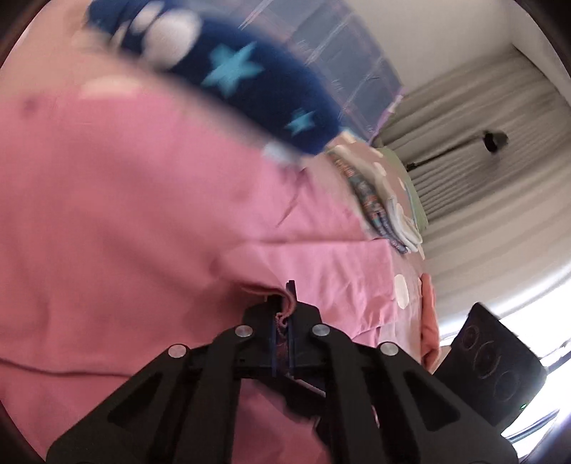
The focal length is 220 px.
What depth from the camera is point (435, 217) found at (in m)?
1.076

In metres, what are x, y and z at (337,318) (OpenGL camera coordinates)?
(0.054, -0.086, -0.203)

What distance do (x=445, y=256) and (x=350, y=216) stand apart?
113.0 centimetres

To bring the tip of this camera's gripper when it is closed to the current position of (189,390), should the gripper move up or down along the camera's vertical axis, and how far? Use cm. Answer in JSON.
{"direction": "down", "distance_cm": 2.1}

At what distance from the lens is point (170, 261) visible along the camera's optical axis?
4.50 inches

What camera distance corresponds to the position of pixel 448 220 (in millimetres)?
1031

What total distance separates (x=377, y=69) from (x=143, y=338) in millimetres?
1301

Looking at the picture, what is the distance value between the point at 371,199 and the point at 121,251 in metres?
0.372

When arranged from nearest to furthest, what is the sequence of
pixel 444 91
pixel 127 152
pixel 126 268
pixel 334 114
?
pixel 126 268 → pixel 127 152 → pixel 334 114 → pixel 444 91

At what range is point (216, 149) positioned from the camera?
0.583 ft

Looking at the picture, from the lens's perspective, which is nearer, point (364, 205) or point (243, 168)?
point (243, 168)

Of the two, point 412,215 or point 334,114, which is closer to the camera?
point 334,114

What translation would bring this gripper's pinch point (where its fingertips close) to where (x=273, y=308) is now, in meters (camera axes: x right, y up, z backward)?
(-0.004, -0.002, 0.029)

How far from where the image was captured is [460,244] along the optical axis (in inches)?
38.40

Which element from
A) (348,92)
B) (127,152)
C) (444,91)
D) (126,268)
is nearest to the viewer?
(126,268)

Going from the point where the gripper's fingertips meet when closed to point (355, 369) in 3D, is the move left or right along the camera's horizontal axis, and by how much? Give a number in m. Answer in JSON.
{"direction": "right", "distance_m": 0.024}

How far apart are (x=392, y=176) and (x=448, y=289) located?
0.795 meters

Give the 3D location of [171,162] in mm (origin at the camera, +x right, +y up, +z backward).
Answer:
(-81, 50, -139)

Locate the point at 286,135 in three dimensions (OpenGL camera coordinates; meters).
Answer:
(0.003, 0.106, -0.225)

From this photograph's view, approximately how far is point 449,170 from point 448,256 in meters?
0.518

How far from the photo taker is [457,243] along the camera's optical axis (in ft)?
3.245

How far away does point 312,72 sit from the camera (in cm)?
18.9

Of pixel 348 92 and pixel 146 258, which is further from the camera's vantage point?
pixel 348 92

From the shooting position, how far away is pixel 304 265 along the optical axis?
19.7cm

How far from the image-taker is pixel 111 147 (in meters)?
0.105

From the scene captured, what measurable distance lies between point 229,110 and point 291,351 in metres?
0.230

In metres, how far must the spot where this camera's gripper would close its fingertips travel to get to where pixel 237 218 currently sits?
0.068
